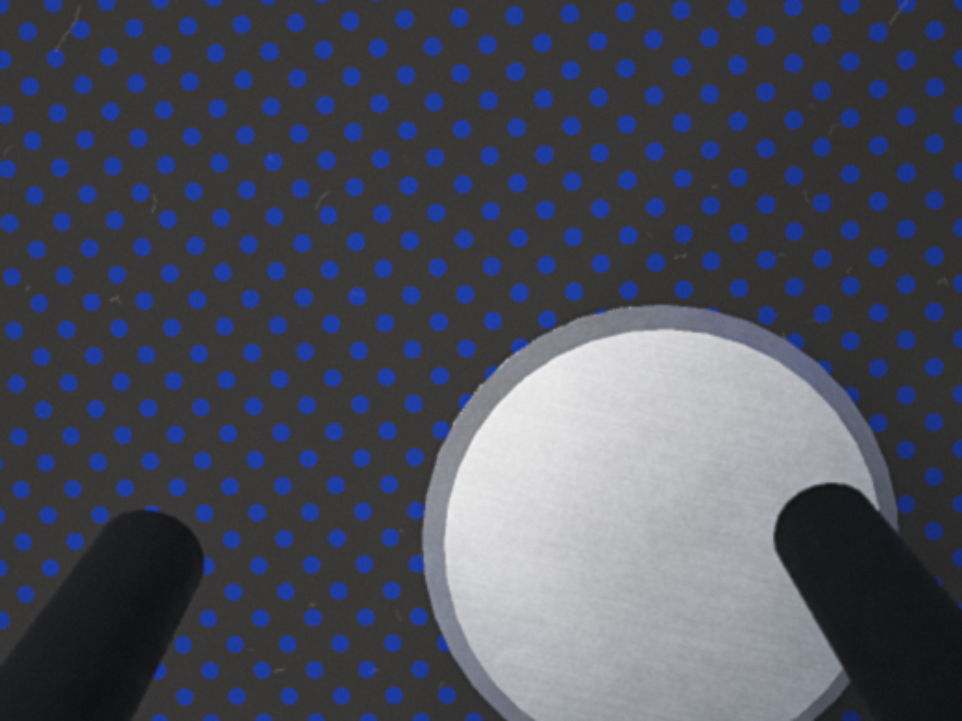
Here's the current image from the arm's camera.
Self-check: in my camera frame, up or down to aim at the surface at (182, 93)? up
How far sideways must you move the gripper to be aligned with the can, in m? Roughly is fine. right: 0.02 metres
For alignment with the surface at (182, 93), would you move the gripper left or right? left
If I'm looking through this camera, how far away is the can, in m? Roughly is fine. about 0.13 metres
